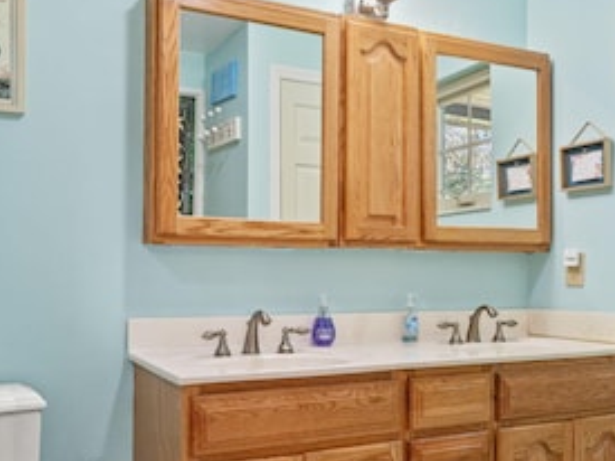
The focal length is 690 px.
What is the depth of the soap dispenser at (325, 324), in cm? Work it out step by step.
Endpoints: (323, 295), (323, 347)
Physical size ≈ 18.3 cm
Size in pixels = 347 - 295 = 52 px
Depth = focal length * physical size / size in pixels = 690 * 18.3 / 52 = 242.8 cm
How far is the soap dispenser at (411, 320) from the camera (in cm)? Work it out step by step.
Endpoints: (412, 293), (410, 343)
Physical size ≈ 18.6 cm
Size in pixels = sqrt((412 - 410)^2 + (343 - 293)^2) = 50 px
Depth = focal length * physical size / size in pixels = 690 * 18.6 / 50 = 256.7 cm
